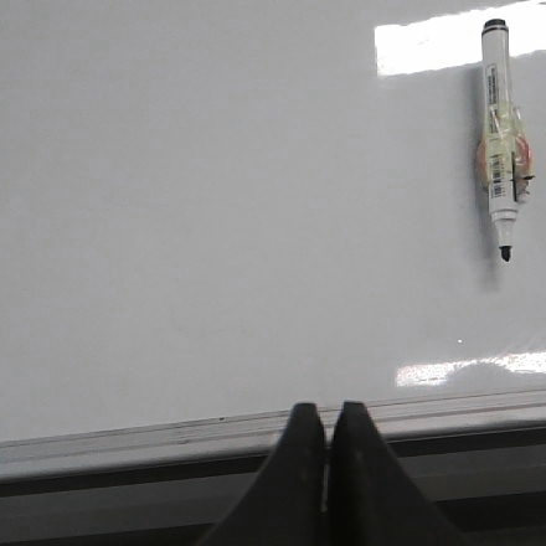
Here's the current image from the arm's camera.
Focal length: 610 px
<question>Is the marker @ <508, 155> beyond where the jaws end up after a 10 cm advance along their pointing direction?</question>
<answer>Yes.</answer>
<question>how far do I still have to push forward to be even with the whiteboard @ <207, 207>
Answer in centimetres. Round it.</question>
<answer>25</answer>
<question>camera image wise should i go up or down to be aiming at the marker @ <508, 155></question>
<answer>up</answer>
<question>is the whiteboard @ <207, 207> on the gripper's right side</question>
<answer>No.</answer>
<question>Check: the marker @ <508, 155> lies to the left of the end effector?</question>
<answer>No.</answer>
